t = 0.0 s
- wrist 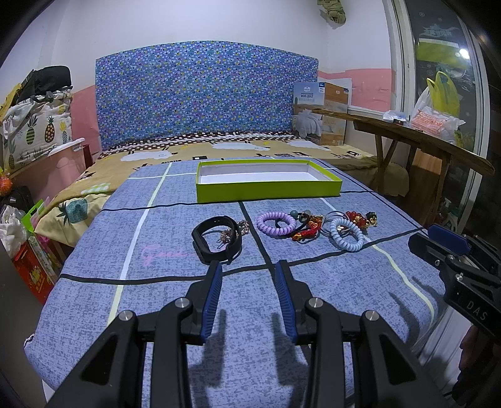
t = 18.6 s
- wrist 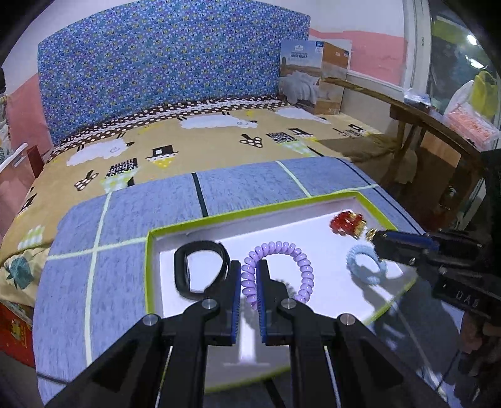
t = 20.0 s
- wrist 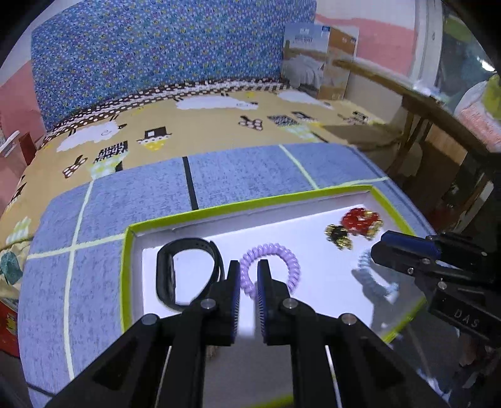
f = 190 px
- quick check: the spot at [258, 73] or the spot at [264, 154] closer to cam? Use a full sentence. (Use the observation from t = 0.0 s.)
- Comparing the spot at [258, 73] with the spot at [264, 154], the nearer to the camera is the spot at [264, 154].
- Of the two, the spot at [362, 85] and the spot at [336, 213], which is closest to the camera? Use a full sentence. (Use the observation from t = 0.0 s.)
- Between the spot at [362, 85] and the spot at [336, 213], the lens is nearest to the spot at [336, 213].
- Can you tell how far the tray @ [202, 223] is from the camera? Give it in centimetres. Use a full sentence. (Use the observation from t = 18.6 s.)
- Seen from the camera, the tray @ [202, 223] lies at a depth of 19.6 cm.
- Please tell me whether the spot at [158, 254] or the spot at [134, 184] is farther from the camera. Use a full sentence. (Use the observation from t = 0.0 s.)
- Between the spot at [158, 254] and the spot at [134, 184], the one lying at greater depth is the spot at [134, 184].
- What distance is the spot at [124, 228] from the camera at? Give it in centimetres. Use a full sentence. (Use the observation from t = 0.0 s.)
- The camera sees the spot at [124, 228] at a depth of 23.7 cm.
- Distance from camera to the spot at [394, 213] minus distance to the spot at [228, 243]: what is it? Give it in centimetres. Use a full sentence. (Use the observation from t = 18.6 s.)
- The depth of the spot at [394, 213] exceeds that of the spot at [228, 243] by 5.5 cm.
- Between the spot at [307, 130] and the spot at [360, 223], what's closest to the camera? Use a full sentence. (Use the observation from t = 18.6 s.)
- Looking at the spot at [307, 130] and the spot at [360, 223], the camera sits closer to the spot at [360, 223].
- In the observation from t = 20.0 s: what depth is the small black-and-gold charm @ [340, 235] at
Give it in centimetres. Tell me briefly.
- The small black-and-gold charm @ [340, 235] sits 17.7 cm from the camera.
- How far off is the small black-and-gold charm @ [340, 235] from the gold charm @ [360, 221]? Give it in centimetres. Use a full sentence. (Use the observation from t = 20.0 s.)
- The vector from the gold charm @ [360, 221] to the small black-and-gold charm @ [340, 235] has a length of 3.5 cm.
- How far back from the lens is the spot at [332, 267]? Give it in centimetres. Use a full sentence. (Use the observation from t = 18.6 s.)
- From where the picture was taken, the spot at [332, 267] is about 19.1 cm away.
